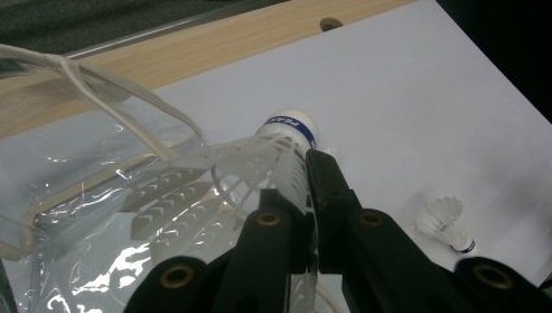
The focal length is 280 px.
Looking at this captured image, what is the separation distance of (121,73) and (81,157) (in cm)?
13.7

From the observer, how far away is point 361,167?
40.6 cm

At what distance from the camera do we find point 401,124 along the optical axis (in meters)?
0.45

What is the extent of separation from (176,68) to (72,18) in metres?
1.10

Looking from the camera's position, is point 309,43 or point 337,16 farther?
point 337,16

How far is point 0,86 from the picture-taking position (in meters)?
0.36

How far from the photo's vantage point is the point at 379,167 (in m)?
0.41

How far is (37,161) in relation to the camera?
32.4cm

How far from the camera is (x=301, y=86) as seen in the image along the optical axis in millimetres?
436

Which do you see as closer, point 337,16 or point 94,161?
point 94,161

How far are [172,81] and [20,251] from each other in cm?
26.6

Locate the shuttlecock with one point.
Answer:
[283, 140]

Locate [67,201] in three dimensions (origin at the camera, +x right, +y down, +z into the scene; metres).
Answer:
(-0.234, 0.050, 0.314)

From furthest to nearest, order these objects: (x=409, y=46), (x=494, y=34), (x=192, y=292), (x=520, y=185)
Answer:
1. (x=494, y=34)
2. (x=409, y=46)
3. (x=520, y=185)
4. (x=192, y=292)

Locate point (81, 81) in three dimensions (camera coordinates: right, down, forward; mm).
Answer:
(-117, -45, 169)

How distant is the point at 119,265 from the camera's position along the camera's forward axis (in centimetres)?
30.5

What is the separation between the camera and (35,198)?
309 mm

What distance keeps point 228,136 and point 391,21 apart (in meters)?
0.40
